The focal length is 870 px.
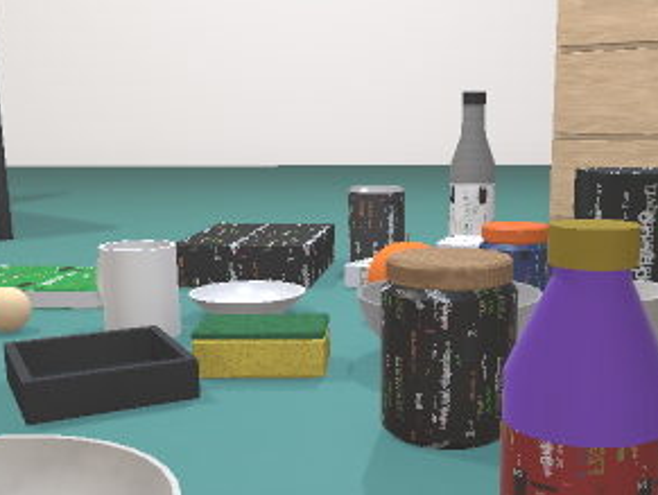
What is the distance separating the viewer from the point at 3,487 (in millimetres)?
410

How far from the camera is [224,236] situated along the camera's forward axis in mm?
1123

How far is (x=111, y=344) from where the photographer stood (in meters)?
0.719

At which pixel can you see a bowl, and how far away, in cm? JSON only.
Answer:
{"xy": [247, 294], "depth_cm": 95.1}

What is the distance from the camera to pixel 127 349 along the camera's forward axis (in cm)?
72.4

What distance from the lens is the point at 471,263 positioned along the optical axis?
515 mm

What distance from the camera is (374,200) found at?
1.115 m

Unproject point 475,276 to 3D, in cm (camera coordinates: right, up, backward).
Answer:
(8.7, -1.7, -50.5)

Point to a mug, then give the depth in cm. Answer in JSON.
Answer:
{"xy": [139, 285], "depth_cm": 79.1}

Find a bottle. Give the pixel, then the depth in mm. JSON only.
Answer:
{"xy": [582, 482], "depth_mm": 265}

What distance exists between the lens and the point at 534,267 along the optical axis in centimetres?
79.5

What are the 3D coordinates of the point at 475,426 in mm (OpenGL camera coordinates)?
(89, -109, -515)

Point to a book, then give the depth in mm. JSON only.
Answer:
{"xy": [32, 281], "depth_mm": 1005}

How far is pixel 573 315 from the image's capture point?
270mm
